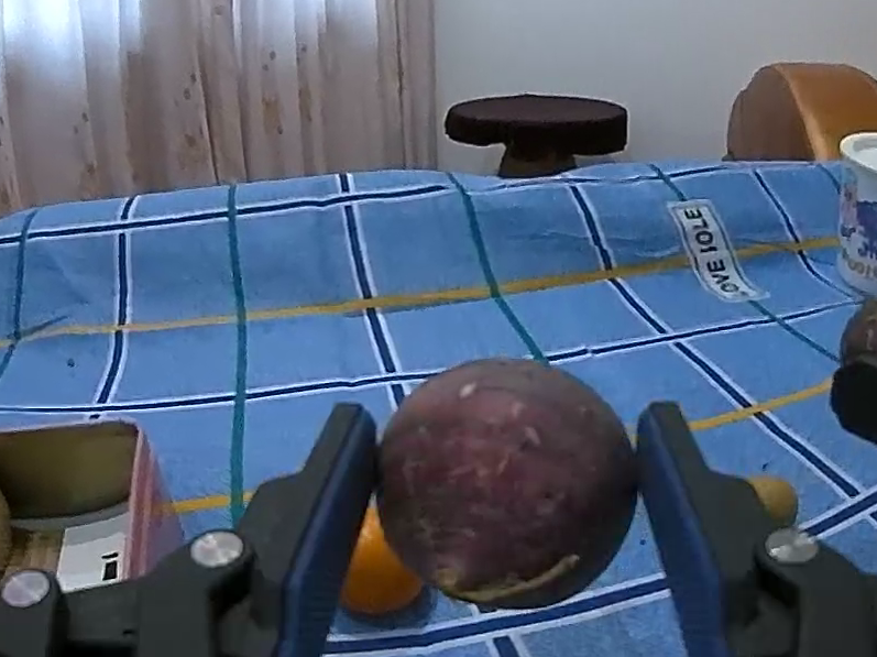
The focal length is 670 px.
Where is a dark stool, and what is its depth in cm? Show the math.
Pixel: (539, 134)
Edges: (447, 135), (626, 135)
Apparent size = 626 - 447 = 179 px
Real size ~ 58.2 cm
Distance from the camera = focal length * real size / apparent size = 670 * 58.2 / 179 = 217.8 cm
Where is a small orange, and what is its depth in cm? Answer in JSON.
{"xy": [381, 586], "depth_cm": 18.3}
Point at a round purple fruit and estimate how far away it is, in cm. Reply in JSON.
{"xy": [503, 461], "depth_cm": 10.7}
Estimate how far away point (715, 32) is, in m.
2.361
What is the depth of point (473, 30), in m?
2.559
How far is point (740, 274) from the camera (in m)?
0.449
